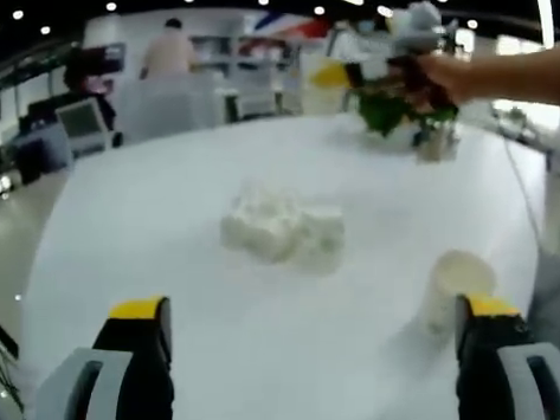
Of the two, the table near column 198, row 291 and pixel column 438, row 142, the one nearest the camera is the table near column 198, row 291.
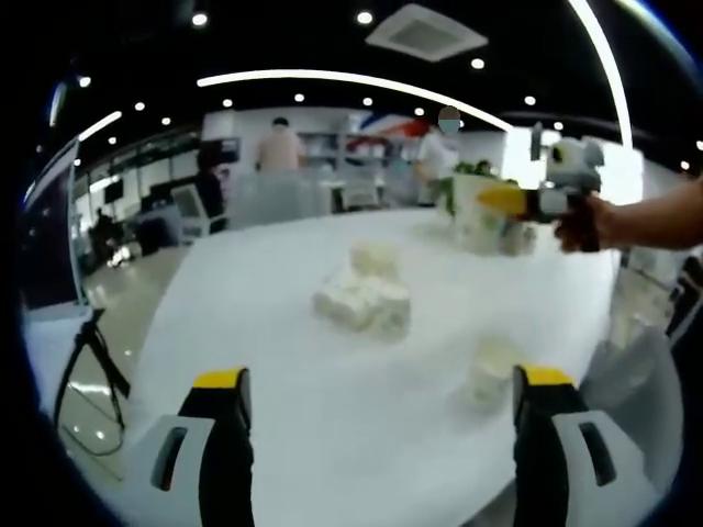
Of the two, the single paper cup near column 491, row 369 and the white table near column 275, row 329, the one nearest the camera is the single paper cup.
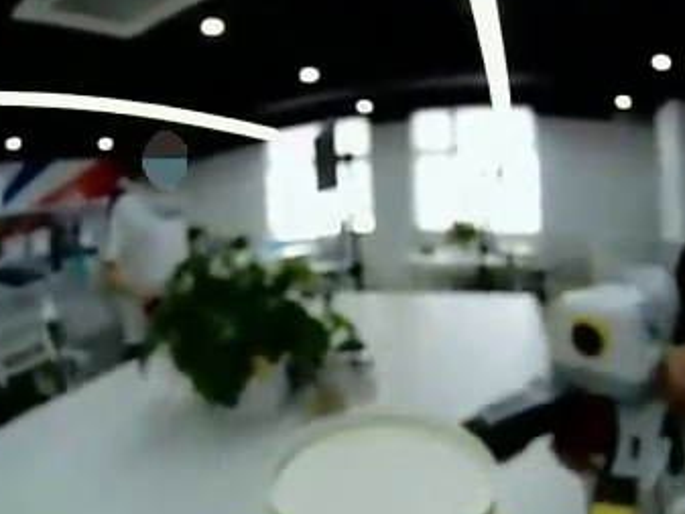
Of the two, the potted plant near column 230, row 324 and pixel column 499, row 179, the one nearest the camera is the potted plant near column 230, row 324.
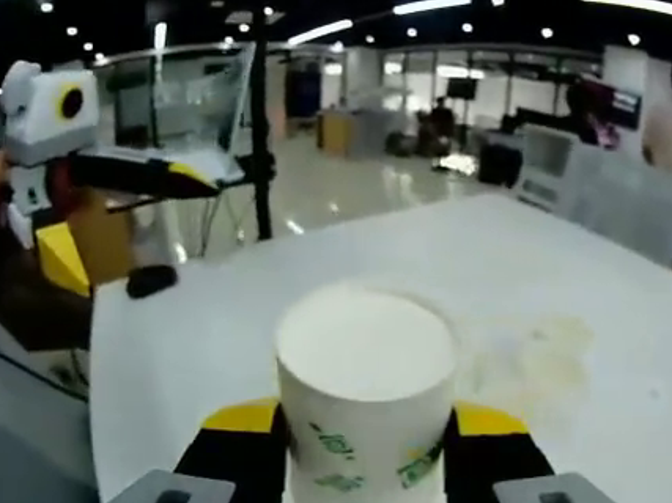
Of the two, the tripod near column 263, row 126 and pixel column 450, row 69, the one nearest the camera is the tripod near column 263, row 126.
